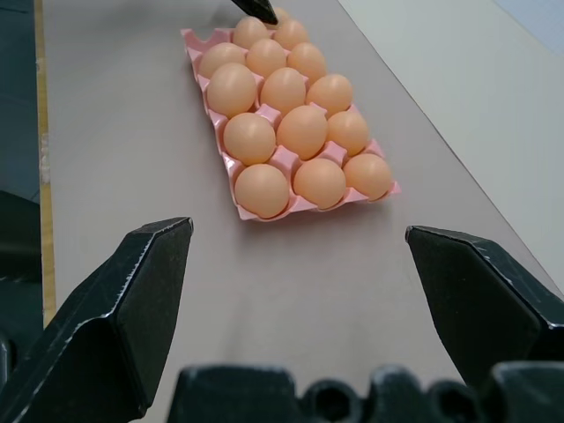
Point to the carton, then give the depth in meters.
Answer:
[242, 212], 0.235 meters

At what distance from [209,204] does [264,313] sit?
0.094 metres

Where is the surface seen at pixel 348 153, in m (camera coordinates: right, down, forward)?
(0.059, -0.048, 0.293)

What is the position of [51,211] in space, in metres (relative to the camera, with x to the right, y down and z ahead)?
(-0.153, 0.001, 0.235)

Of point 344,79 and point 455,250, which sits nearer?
point 455,250

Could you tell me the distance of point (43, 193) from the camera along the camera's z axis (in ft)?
0.795

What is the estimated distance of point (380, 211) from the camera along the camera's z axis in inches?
11.54

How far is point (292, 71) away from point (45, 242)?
234 mm

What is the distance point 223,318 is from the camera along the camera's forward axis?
21.3 centimetres

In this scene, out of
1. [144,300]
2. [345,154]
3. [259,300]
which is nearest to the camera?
[144,300]

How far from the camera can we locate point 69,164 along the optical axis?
262 mm

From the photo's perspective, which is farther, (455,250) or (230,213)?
(230,213)

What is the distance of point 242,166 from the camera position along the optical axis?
0.841 ft

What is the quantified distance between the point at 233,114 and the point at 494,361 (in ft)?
0.815

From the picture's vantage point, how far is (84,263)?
21.9 centimetres

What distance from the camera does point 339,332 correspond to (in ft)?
0.727

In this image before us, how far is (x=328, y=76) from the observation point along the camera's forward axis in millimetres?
323
